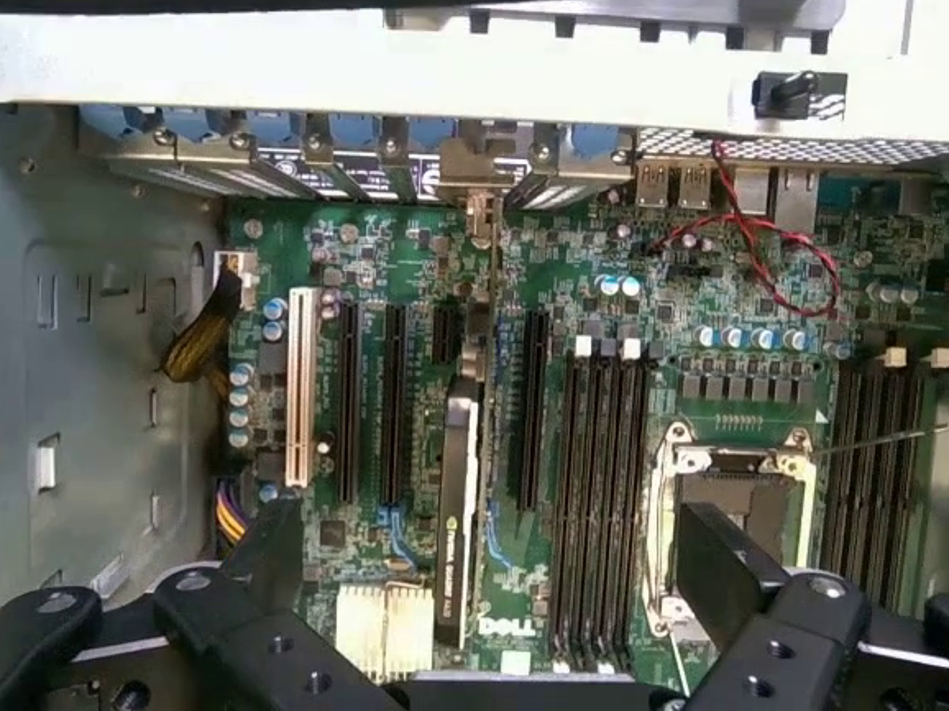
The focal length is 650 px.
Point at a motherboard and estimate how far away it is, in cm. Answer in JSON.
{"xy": [557, 411], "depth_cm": 29.1}
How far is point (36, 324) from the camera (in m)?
0.161
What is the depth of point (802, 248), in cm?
28.5
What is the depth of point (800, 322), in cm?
28.8
